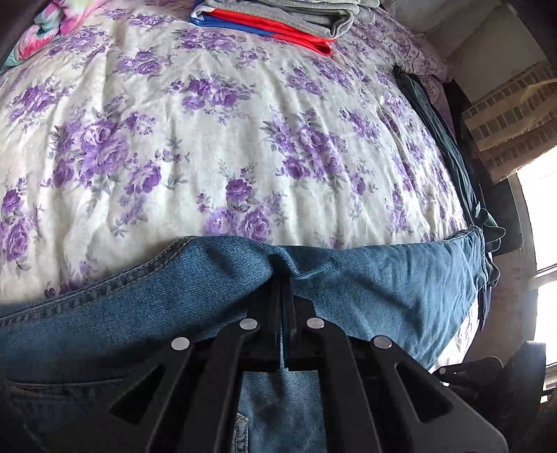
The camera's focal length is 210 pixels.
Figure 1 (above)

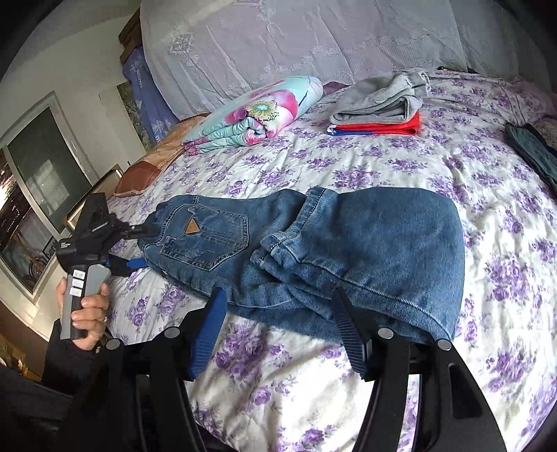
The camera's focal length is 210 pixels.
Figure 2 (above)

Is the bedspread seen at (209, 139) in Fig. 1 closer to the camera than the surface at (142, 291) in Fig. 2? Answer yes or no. yes
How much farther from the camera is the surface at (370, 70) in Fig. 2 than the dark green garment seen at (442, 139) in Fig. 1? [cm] 18.1
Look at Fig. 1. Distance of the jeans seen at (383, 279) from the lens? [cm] 12.6
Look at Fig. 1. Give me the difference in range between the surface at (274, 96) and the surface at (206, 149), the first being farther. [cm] 3.6
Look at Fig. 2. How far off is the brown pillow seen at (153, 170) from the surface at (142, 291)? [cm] 60.3
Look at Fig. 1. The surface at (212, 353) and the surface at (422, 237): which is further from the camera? surface at (422, 237)
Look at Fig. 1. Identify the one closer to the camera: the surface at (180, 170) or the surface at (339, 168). surface at (180, 170)
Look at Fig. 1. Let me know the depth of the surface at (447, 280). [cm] 16.8
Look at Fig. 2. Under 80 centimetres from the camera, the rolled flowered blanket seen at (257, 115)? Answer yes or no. yes
